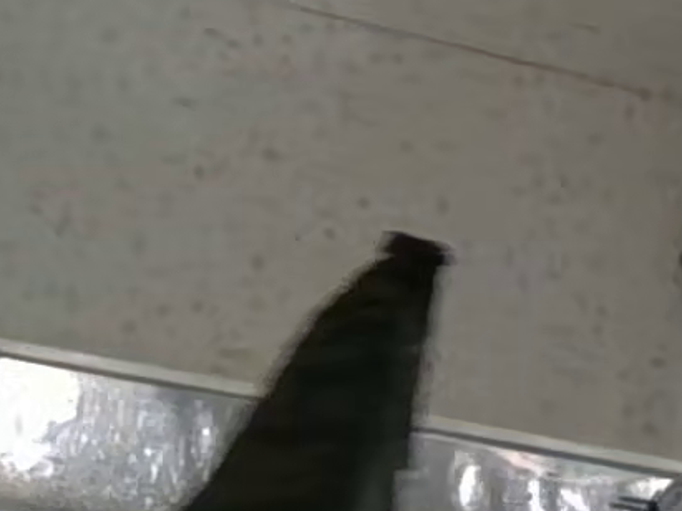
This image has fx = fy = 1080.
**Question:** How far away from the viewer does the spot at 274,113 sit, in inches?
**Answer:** 9.3 in.

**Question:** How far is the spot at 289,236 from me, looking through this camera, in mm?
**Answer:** 228 mm.

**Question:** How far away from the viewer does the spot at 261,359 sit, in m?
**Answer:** 0.221 m.

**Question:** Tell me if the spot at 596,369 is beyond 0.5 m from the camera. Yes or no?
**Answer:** No.

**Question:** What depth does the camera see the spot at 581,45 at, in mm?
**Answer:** 233 mm.

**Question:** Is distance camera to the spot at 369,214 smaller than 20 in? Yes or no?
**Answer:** Yes.

